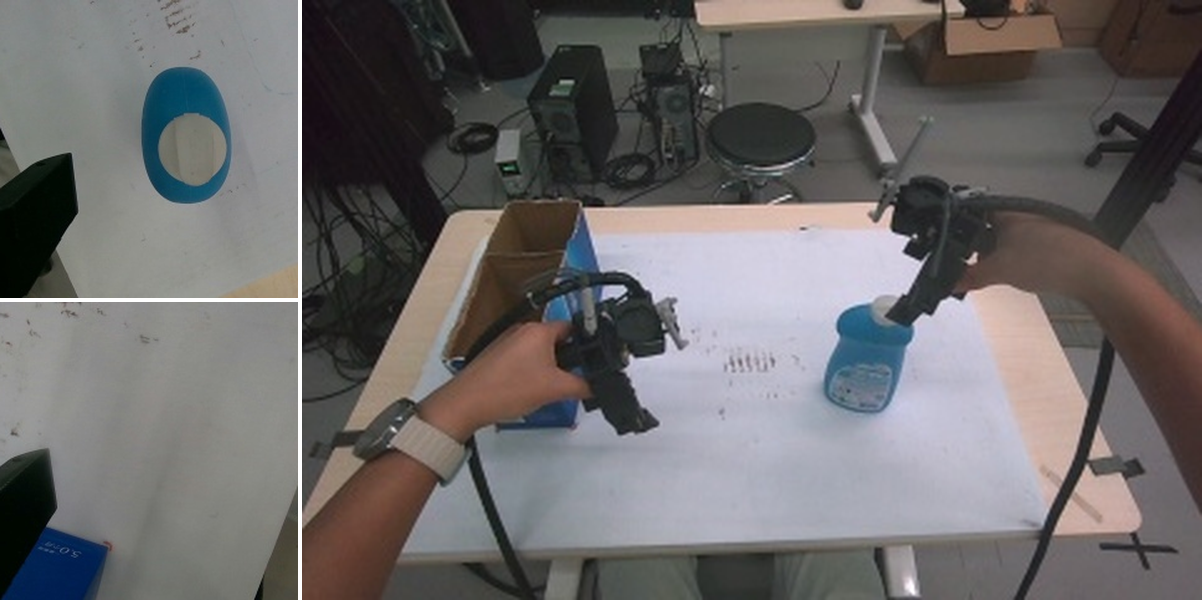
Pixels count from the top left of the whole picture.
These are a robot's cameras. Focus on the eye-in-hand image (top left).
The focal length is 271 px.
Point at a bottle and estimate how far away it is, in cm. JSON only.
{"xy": [186, 134], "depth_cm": 12.6}
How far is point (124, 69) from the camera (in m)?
0.31
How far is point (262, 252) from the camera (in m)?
0.33
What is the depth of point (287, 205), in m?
0.33
